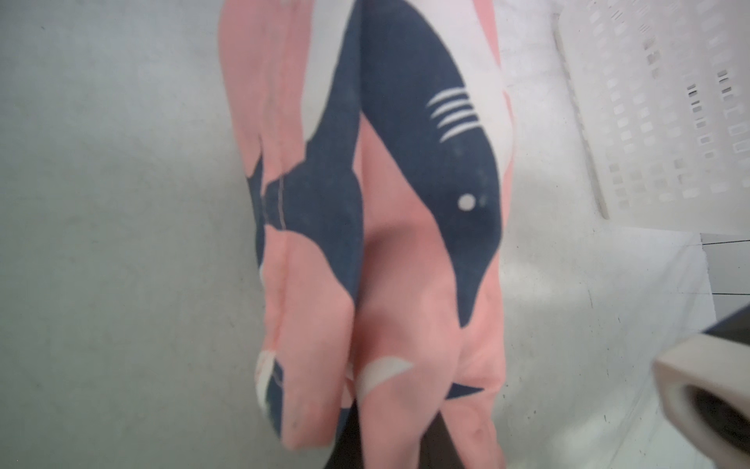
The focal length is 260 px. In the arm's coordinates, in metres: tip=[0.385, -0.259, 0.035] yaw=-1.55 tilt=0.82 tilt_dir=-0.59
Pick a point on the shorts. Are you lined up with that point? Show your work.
Shorts: pixel (405, 203)
Spot straight below the gripper: (358, 369)
Offset right in the picture ≈ -0.013 m (as if seen from straight overhead; perspective puts the point's pixel right of the landing spot)
Offset up in the picture ≈ 0.052 m
Picture right, in the arm's axes = (cos(yaw), sin(yaw)) = (cos(-1.55), sin(-1.55)) = (0.021, -1.000)
Picture up, in the arm's axes = (-sin(yaw), cos(yaw)) = (1.000, 0.021)
Move = offset right * picture right + offset up * picture up = -0.013 * (0.021, -1.000) + 0.052 * (1.000, 0.021) = (0.052, 0.014) m
New position = tip + move = (0.385, -0.259) + (0.052, 0.014) = (0.437, -0.245) m
Distance to move = sqrt(0.052^2 + 0.014^2) = 0.054 m
Lined up (within 0.02 m)? 0.054 >= 0.02, so no
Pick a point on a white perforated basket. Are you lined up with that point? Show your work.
White perforated basket: pixel (649, 121)
Spot straight below the gripper: (358, 369)
Offset right in the picture ≈ 0.230 m
Offset up in the picture ≈ 0.151 m
Picture right, in the arm's axes = (cos(yaw), sin(yaw)) = (cos(-1.55), sin(-1.55)) = (0.021, -1.000)
Picture up, in the arm's axes = (-sin(yaw), cos(yaw)) = (1.000, 0.021)
Move = offset right * picture right + offset up * picture up = 0.230 * (0.021, -1.000) + 0.151 * (1.000, 0.021) = (0.156, -0.227) m
New position = tip + move = (0.385, -0.259) + (0.156, -0.227) = (0.541, -0.486) m
Distance to move = sqrt(0.156^2 + (-0.227)^2) = 0.275 m
Lined up (within 0.02 m)? 0.275 >= 0.02, so no
